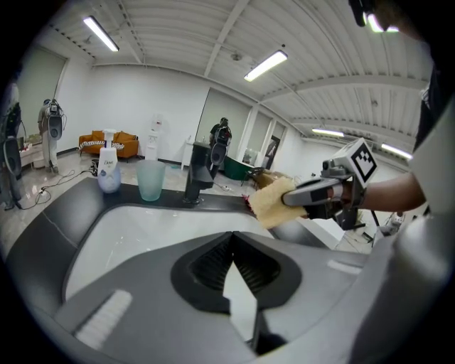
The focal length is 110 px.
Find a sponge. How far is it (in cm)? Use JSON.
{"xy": [266, 202], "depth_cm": 18.7}
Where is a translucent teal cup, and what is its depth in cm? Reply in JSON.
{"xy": [151, 170], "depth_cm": 24.0}
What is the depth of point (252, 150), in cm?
409.9
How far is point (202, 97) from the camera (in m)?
2.702
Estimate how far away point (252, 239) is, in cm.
8.6
